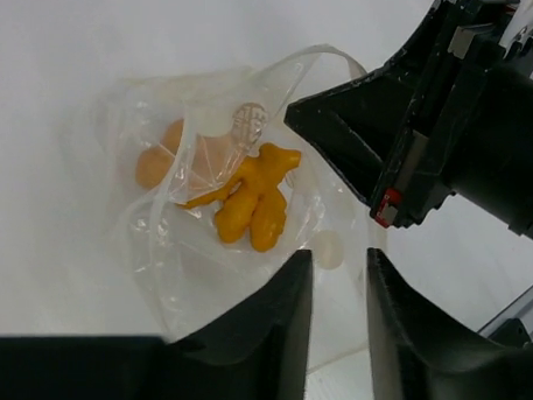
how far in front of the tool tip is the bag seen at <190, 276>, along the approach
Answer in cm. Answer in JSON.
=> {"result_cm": 11.4}
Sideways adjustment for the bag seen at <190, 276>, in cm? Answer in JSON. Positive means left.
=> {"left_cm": 12.2}
